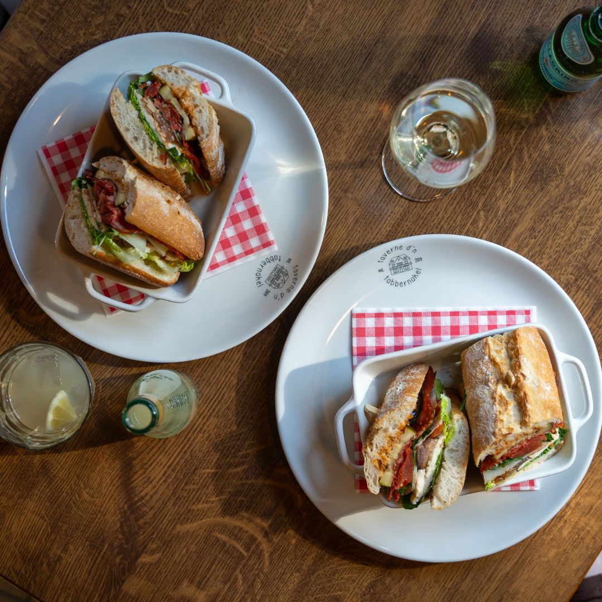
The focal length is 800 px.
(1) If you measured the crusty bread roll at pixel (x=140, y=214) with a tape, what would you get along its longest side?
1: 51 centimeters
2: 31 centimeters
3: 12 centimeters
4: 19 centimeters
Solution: 3
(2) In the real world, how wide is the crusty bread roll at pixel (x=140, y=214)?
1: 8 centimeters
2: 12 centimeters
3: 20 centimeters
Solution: 1
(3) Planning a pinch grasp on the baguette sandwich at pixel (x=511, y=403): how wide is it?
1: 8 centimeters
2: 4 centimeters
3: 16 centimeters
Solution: 1
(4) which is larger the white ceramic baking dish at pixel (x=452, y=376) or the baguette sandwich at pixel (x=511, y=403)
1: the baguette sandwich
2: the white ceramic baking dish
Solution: 2
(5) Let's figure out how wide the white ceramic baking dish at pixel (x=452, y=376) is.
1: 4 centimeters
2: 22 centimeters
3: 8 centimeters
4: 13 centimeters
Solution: 4
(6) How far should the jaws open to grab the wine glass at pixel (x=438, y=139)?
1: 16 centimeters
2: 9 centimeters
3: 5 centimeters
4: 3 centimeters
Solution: 2
